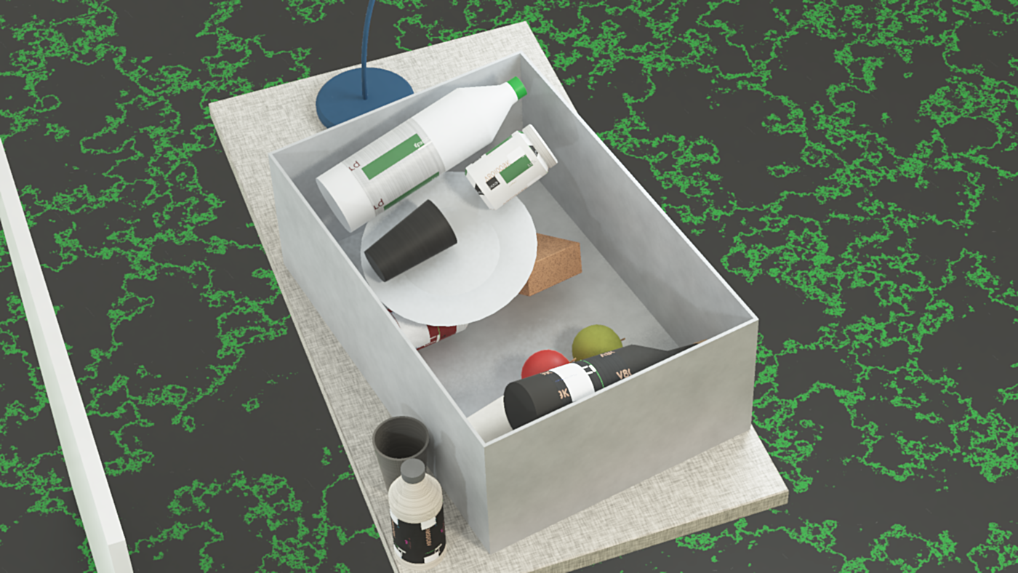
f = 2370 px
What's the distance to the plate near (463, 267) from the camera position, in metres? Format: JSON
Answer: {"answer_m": 3.24}
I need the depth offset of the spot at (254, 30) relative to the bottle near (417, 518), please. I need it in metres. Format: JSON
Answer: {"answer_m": 2.02}
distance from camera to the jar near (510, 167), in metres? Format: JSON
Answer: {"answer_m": 3.21}
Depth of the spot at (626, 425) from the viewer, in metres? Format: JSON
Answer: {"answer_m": 3.01}
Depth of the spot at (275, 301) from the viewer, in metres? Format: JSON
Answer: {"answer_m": 4.44}
